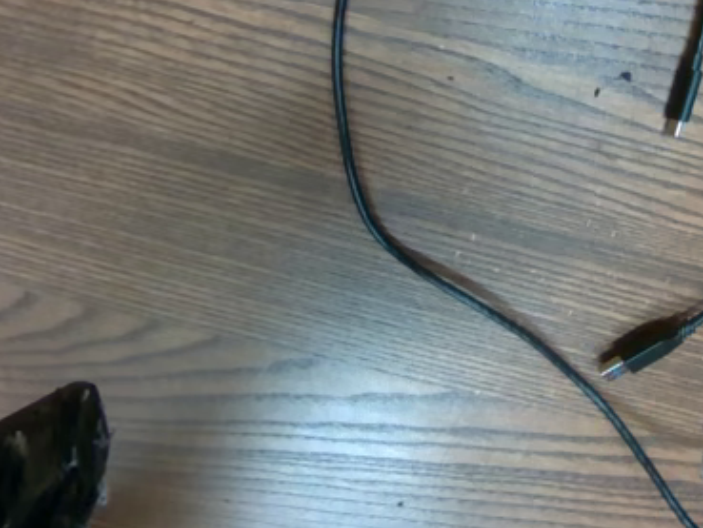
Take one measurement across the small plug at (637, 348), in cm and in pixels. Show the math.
Real size ~ 4.4 cm
Edges: (601, 367), (685, 325)
Size in the image = sqrt((685 - 601)**2 + (367 - 325)**2) = 94 px
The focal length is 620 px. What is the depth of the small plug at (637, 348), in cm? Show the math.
Distance = focal length * real size / size in the image = 620 * 4.4 / 94 = 29.0 cm
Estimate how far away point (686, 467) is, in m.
0.316
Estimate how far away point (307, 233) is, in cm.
29.3
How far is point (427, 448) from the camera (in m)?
0.317
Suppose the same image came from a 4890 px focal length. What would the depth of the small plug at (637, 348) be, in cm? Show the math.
Distance = focal length * real size / size in the image = 4890 * 4.4 / 94 = 228.9 cm
